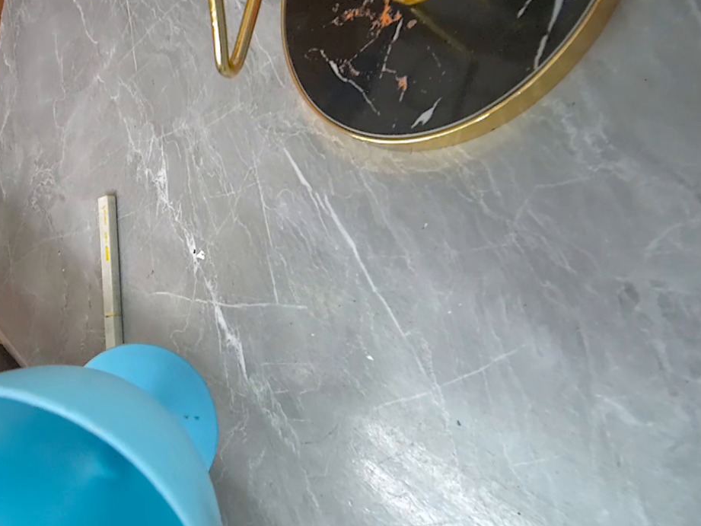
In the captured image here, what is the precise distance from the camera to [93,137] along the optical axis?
40.7 centimetres

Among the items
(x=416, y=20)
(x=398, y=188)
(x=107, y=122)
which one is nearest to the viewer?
(x=416, y=20)

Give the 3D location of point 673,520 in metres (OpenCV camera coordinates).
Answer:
(0.114, 0.090, 0.229)

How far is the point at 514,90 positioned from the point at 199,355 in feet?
0.770

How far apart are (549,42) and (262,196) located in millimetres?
162

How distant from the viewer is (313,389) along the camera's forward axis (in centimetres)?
30.0

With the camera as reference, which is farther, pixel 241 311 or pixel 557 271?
pixel 241 311

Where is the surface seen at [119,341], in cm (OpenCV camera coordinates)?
(-18.5, 5.9, 38.0)

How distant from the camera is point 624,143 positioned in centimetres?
23.9

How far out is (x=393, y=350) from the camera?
279 mm

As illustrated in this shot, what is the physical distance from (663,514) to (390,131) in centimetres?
17.8

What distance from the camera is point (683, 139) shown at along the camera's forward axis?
231 millimetres

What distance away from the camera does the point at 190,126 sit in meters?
0.352

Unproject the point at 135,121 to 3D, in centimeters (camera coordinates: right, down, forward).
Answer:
(-17.0, -10.6, 38.1)

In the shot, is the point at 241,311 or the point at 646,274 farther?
the point at 241,311

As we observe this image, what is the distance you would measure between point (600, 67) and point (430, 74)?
0.207 feet

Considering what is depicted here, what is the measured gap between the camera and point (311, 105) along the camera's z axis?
0.921 ft

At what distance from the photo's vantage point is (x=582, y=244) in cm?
24.4

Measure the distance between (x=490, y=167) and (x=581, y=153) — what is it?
34 millimetres

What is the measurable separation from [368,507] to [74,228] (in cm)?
32.7

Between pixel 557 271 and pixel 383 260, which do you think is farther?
pixel 383 260

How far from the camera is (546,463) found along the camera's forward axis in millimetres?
248

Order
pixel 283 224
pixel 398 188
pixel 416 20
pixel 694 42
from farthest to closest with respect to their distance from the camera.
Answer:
pixel 283 224, pixel 398 188, pixel 416 20, pixel 694 42
